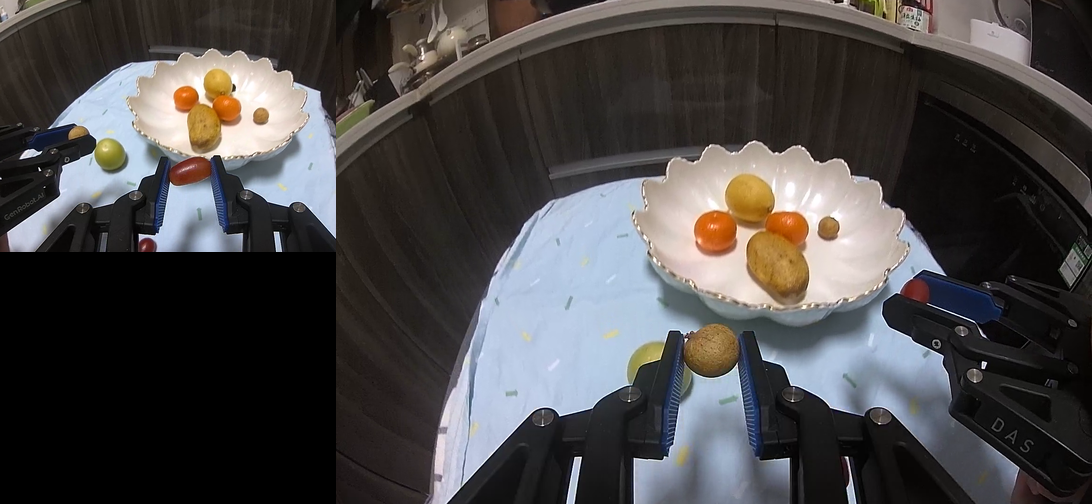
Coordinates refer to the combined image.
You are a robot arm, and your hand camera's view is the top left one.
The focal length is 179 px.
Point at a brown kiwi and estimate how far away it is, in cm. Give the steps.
Pixel: (203, 130)
Edges: (188, 130), (221, 125)
Size in pixels = √((221 - 188)² + (130 - 125)²) = 33 px
Actual size ≈ 4.7 cm
Distance = focal length × actual size / size in pixels = 179 × 4.7 / 33 = 25.5 cm
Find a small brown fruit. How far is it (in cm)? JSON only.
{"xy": [261, 115], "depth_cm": 27.1}
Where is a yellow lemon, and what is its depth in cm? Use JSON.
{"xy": [217, 83], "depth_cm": 30.7}
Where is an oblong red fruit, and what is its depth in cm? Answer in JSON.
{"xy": [190, 171], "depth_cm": 11.0}
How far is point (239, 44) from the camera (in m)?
0.631
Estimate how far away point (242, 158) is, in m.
0.167
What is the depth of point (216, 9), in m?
0.574
